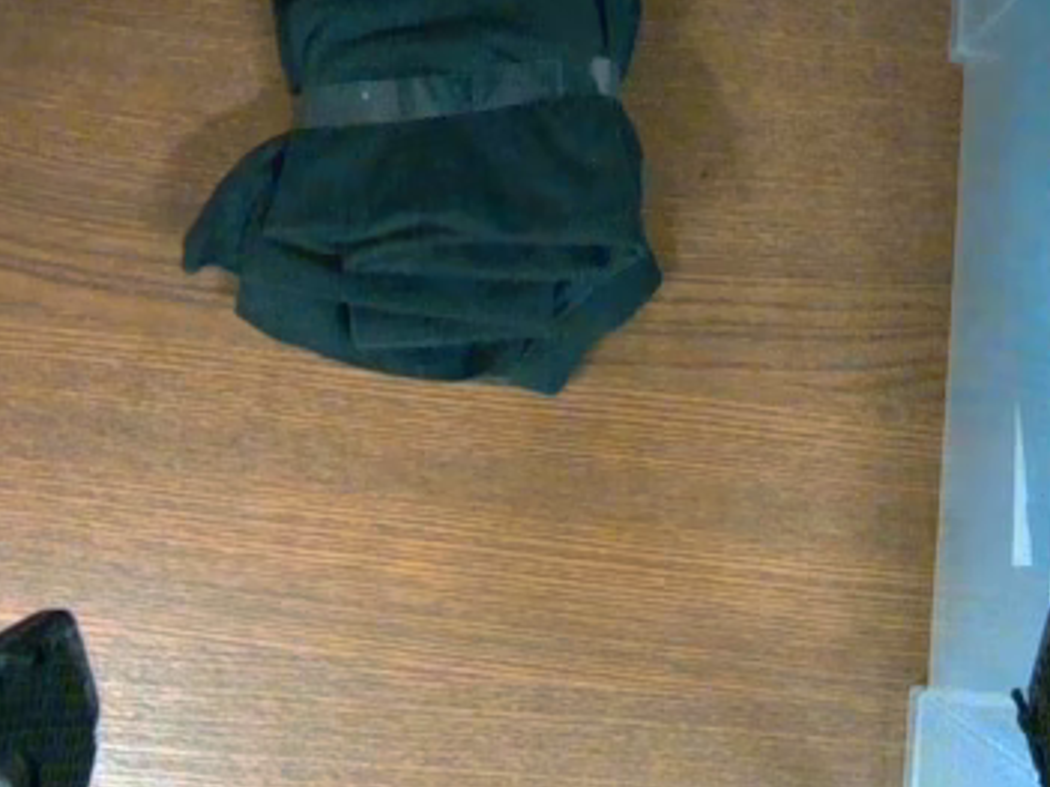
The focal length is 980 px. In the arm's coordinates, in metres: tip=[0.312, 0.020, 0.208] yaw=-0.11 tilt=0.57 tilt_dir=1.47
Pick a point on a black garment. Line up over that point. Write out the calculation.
Black garment: at (432, 243)
Spot straight below the gripper: (574, 502)
Offset right in the picture ~ -0.042 m
Offset up in the picture ~ 0.077 m
Picture right, in the arm's axes = (cos(yaw), sin(yaw)) = (cos(-0.11), sin(-0.11)) = (0.994, -0.110)
Picture up, in the arm's axes = (-sin(yaw), cos(yaw)) = (0.110, 0.994)
Move = offset right * picture right + offset up * picture up = -0.042 * (0.994, -0.110) + 0.077 * (0.110, 0.994) = (-0.033, 0.081) m
Goal = tip + move = (0.312, 0.020) + (-0.033, 0.081) = (0.279, 0.101) m
Distance to move = sqrt((-0.033)**2 + 0.081**2) = 0.087 m
Already lined up (within 0.02 m)? 0.087 >= 0.02, so no
